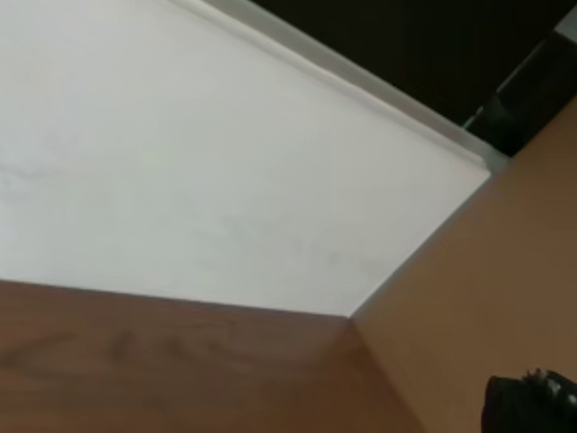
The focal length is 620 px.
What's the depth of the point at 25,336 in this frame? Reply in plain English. The camera sees the point at 25,336 at a depth of 24.0 in.
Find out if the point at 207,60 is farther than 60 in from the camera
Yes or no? no
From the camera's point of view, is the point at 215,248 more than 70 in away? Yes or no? no
